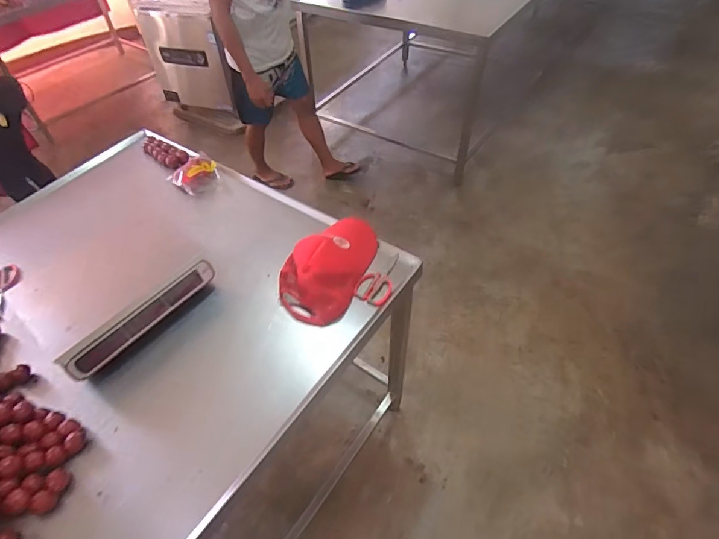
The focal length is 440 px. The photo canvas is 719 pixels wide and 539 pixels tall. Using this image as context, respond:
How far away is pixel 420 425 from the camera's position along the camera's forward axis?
70.18 inches

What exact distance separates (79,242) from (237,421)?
2.835ft

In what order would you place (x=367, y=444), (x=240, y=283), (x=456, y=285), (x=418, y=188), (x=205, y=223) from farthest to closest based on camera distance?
1. (x=418, y=188)
2. (x=456, y=285)
3. (x=367, y=444)
4. (x=205, y=223)
5. (x=240, y=283)

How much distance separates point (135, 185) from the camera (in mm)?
1500

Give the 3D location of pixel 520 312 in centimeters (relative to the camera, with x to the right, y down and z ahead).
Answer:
(74.4, 20.1, 208.9)

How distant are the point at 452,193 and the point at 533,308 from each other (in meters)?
1.021

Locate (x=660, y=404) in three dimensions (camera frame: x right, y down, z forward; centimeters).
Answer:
(123.9, 55.7, 189.3)

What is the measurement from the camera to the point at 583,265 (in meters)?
2.212

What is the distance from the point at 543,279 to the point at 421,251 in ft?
2.077

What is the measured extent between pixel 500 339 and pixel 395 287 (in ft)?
3.975

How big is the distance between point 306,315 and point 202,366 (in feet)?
0.855

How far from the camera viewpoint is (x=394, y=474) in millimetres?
1622

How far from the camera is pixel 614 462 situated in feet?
5.554

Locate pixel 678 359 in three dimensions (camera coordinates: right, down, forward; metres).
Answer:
(1.429, 0.406, 2.069)

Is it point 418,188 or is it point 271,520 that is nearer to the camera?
point 271,520

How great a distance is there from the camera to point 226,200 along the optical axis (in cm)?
138.1

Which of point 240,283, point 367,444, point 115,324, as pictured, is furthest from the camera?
point 367,444

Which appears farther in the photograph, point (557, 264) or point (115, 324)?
point (557, 264)

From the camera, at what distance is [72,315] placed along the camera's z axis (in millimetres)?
1073

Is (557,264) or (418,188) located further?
(418,188)

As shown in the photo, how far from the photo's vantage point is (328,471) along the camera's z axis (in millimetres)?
1834

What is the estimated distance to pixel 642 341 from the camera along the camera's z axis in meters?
2.033

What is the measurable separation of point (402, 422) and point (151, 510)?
118.7 cm
